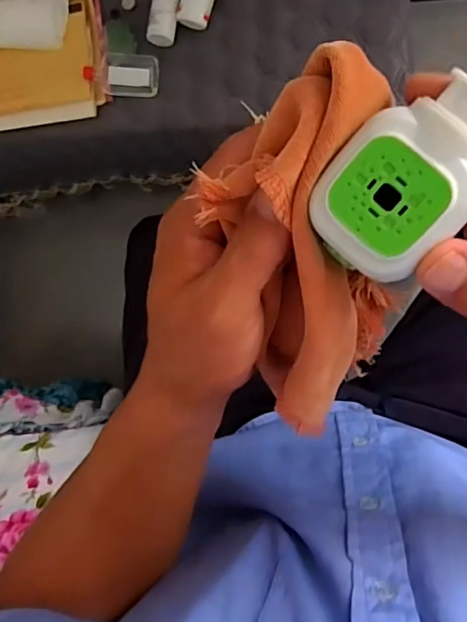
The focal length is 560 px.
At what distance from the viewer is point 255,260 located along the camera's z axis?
225mm

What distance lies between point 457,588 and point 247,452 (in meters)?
0.196

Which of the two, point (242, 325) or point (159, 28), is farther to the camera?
point (159, 28)

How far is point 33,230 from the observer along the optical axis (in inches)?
50.21

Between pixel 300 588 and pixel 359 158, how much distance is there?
211mm

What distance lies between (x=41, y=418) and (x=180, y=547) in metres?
0.456

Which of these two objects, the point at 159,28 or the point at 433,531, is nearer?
the point at 433,531

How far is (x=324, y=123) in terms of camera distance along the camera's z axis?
0.649ft

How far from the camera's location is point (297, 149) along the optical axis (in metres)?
0.202

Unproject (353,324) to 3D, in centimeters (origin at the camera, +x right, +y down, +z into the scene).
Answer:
(5.4, 0.5, 25.0)

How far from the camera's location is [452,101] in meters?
0.189

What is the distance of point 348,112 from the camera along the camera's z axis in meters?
0.197

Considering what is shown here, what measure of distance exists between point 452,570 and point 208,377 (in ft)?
0.576

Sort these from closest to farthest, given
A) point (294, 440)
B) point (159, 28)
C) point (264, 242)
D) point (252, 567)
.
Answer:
1. point (264, 242)
2. point (252, 567)
3. point (294, 440)
4. point (159, 28)

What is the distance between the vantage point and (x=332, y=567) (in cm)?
29.3

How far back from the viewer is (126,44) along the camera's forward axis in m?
0.675

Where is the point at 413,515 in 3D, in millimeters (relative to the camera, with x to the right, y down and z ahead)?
(108, 120, 346)

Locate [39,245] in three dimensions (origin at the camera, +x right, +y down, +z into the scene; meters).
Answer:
(-0.452, -0.159, 1.287)

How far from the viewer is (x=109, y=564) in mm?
327

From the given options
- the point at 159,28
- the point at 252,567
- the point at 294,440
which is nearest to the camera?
the point at 252,567

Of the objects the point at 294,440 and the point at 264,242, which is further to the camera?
the point at 294,440

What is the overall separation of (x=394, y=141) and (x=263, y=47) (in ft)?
1.744

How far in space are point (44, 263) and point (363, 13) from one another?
0.923 metres
